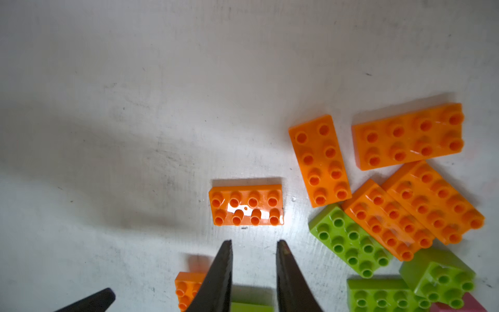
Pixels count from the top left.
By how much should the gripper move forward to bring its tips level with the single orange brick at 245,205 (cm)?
~5.4 centimetres.
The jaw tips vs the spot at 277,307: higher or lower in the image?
Higher.
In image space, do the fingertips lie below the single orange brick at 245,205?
Yes.
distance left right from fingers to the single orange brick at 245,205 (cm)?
0.5 centimetres to the left.
